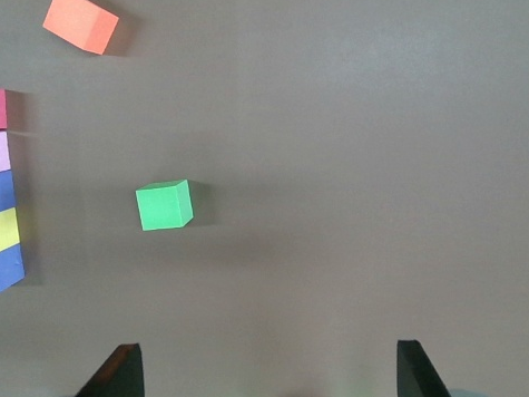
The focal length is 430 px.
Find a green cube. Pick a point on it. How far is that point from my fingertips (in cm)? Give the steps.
Where the fingertips would meet: pixel (270, 349), depth ≈ 16.4 cm
Green cube: pixel (164, 201), depth ≈ 61.7 cm
Ahead = object depth − fingertip depth = 61.7 − 16.4 = 45.3 cm
Right of the fingertips ≈ -18.2 cm
Down from the fingertips ≈ -4.7 cm
Straight-line distance = √(ahead² + right² + down²) = √(45.3² + (-18.2)² + (-4.7)²) = 49.0 cm
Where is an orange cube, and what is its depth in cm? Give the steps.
Location: (77, 20)
Edges: (69, 41), (89, 1)
Apparent size = √((89 − 69)² + (41 − 1)²) = 45 px
Actual size ≈ 6.0 cm
Depth = focal length × actual size / apparent size = 430 × 6.0 / 45 = 57.3 cm
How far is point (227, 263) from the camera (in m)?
0.70
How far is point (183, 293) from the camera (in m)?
0.71
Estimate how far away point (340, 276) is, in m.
0.70
